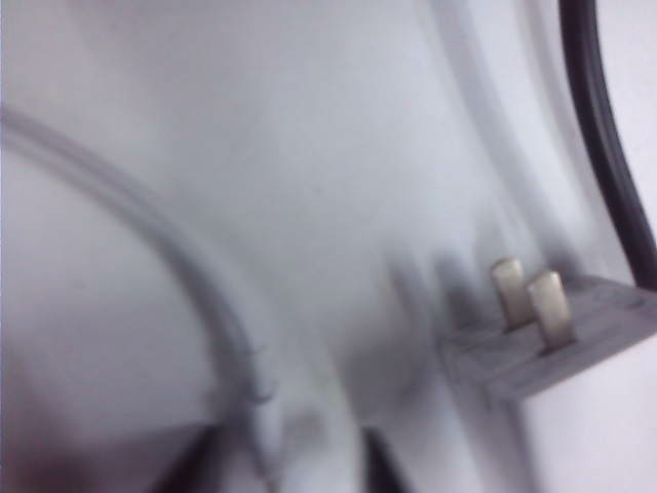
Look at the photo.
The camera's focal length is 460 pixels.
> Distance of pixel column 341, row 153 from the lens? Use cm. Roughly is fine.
9 centimeters
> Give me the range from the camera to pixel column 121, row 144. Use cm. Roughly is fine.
8 centimeters
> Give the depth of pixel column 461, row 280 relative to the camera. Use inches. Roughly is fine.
4 inches
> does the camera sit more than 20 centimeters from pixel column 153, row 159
no
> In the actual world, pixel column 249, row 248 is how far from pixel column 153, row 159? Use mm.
24 millimeters
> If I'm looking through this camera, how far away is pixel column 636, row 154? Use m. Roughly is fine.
0.11 meters
